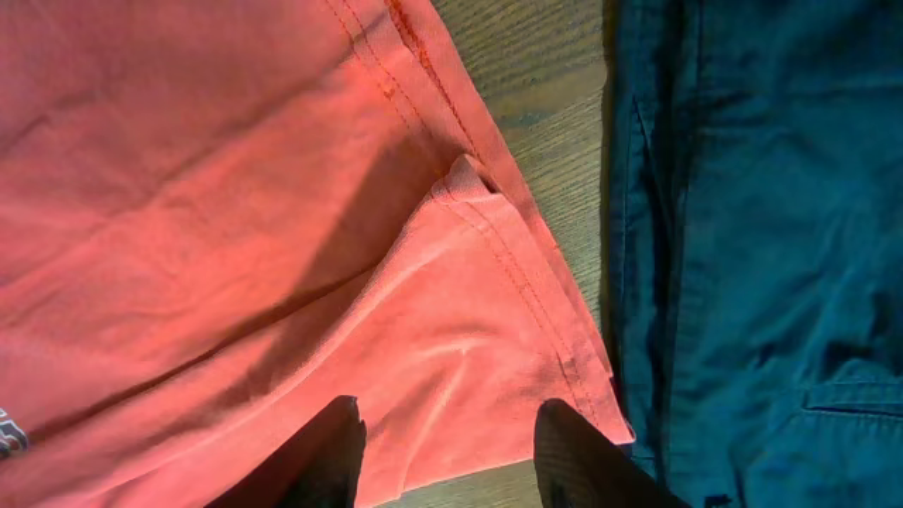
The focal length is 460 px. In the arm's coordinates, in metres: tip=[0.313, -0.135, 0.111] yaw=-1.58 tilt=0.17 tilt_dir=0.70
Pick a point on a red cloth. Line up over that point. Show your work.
Red cloth: at (271, 258)
Going straight down, the gripper lands at: (478, 253)
Offset right in the picture ≈ -0.102 m
Offset up in the picture ≈ -0.008 m
Picture right, in the arm's axes = (cos(yaw), sin(yaw)) = (cos(-1.58), sin(-1.58)) = (-0.009, -1.000)
Picture up, in the arm's axes = (-sin(yaw), cos(yaw)) = (1.000, -0.009)
Move = offset right · picture right + offset up · picture up = -0.102 · (-0.009, -1.000) + (-0.008) · (1.000, -0.009) = (-0.007, 0.102) m
New position = tip + move = (0.313, -0.135) + (-0.007, 0.102) = (0.306, -0.033) m
Distance to move = √((-0.007)² + 0.102²) = 0.102 m
Lined up already (within 0.02 m)? 0.102 ≥ 0.02, so no
